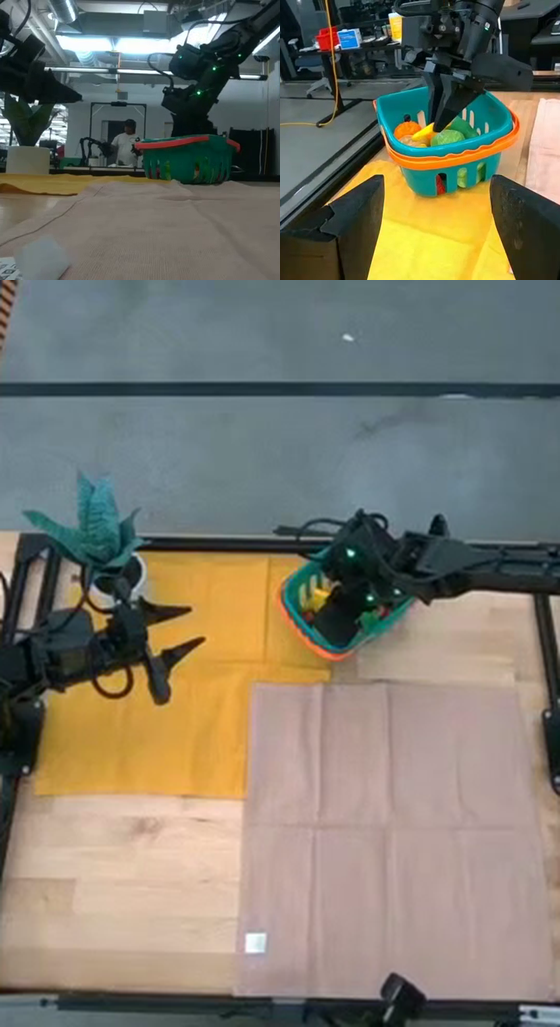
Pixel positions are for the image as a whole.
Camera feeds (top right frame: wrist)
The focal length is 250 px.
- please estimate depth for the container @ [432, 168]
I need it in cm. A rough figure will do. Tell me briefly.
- It's about 28 cm away.
